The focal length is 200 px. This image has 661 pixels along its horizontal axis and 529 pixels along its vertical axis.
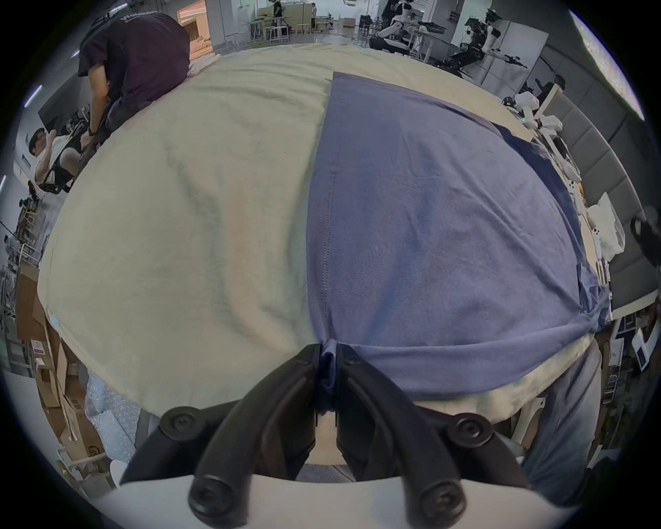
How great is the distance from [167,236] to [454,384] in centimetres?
28.9

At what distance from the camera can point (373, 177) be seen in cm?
16.6

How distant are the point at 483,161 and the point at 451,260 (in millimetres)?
192

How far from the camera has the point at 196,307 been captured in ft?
0.409

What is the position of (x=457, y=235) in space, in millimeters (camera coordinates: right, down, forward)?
(121, -29, 160)

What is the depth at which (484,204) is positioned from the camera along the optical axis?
16.9 centimetres

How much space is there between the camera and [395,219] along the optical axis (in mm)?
158

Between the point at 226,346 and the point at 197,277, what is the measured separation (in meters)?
0.057

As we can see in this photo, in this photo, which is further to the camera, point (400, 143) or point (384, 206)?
point (400, 143)

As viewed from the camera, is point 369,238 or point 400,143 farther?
point 400,143

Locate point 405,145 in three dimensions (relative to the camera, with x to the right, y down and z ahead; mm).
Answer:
(84, -136, 184)

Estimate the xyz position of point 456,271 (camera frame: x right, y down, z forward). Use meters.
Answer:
(0.113, 0.005, 0.153)

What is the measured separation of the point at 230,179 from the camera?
0.497 ft

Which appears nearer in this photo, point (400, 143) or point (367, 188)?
point (367, 188)

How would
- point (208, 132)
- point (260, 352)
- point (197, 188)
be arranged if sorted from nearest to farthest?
1. point (260, 352)
2. point (197, 188)
3. point (208, 132)

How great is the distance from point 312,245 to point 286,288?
38mm

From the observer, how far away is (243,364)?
120 mm

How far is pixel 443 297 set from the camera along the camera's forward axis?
0.480 ft

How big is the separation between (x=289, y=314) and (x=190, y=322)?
81mm

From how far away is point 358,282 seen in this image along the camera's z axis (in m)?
0.145

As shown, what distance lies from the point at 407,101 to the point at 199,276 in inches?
14.96

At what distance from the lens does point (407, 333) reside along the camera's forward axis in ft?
0.459

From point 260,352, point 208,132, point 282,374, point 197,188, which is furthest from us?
point 208,132
